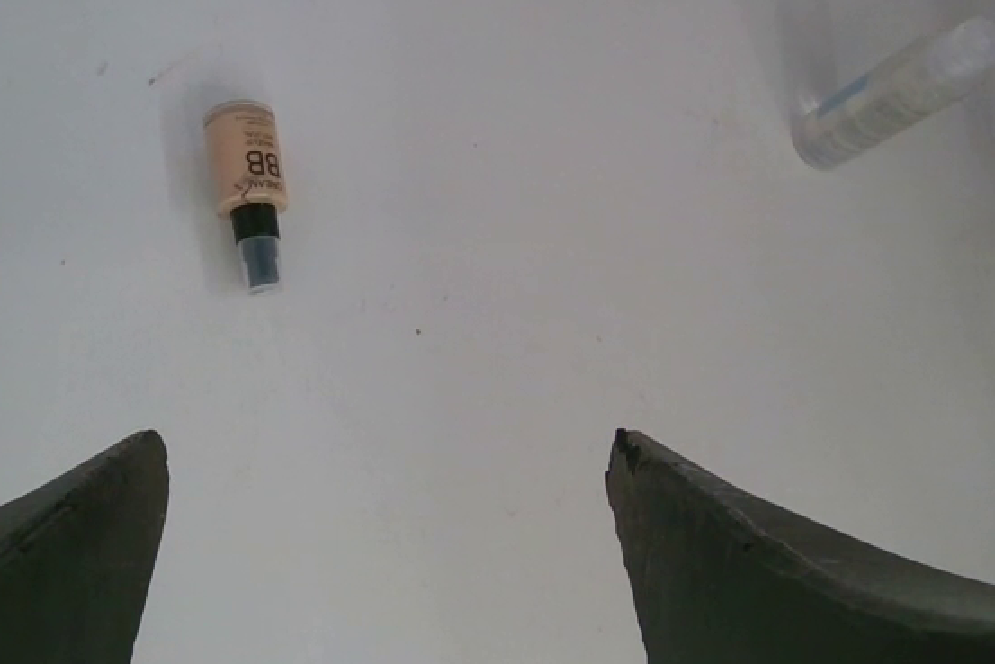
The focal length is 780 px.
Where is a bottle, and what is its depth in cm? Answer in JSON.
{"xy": [938, 69], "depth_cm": 40.8}
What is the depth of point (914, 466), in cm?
47.1
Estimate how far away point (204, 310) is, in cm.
39.9
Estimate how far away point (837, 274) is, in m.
0.487
